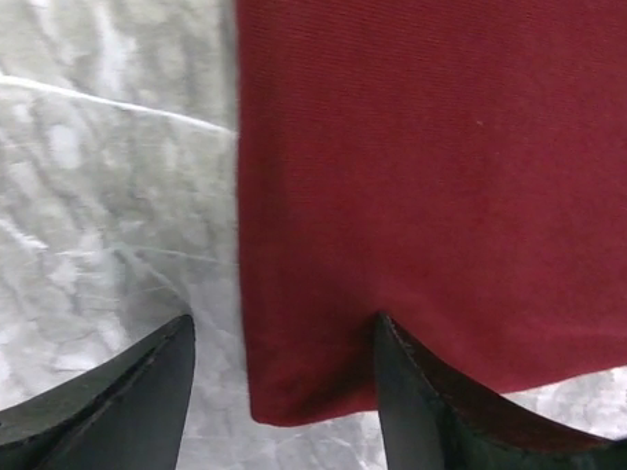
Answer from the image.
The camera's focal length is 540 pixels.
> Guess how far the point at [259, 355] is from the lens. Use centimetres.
Approx. 14.7 centimetres
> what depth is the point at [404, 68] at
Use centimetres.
Approx. 12.4 centimetres
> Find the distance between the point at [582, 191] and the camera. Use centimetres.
Approx. 15.0 centimetres
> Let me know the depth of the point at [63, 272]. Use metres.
Approx. 0.134 metres
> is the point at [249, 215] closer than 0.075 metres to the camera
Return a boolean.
False
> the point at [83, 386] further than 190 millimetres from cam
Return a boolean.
False
